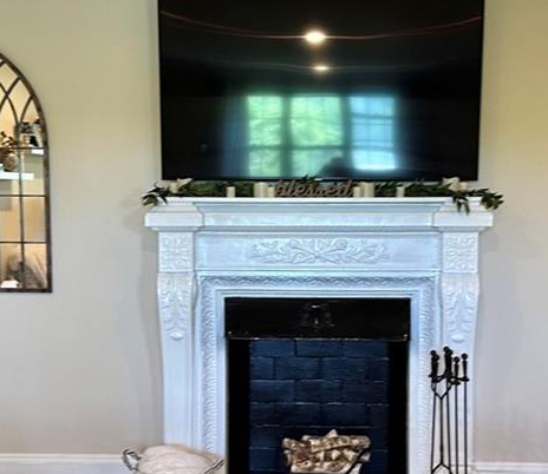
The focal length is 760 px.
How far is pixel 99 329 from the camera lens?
12.5 feet

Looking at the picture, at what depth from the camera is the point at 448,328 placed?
3.39 meters

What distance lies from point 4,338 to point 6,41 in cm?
143

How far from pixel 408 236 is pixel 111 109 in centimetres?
154

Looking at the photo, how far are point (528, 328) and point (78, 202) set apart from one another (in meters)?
2.25

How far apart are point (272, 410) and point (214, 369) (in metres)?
0.35

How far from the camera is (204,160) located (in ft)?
11.9

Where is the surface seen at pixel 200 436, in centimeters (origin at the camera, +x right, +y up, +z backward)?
(-34, -94, -358)

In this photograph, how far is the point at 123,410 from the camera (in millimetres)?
3804

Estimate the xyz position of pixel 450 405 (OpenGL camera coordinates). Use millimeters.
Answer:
(825, -787, -3485)

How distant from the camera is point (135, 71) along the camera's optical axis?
373 cm

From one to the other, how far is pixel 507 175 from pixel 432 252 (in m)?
0.54

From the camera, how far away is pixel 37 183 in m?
3.81

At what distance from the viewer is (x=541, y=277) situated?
3531mm

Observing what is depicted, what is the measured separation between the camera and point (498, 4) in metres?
3.52

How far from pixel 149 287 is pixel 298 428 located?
996mm

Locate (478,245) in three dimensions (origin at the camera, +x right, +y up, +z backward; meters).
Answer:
(0.97, -0.04, -3.54)

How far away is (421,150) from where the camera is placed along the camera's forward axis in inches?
138
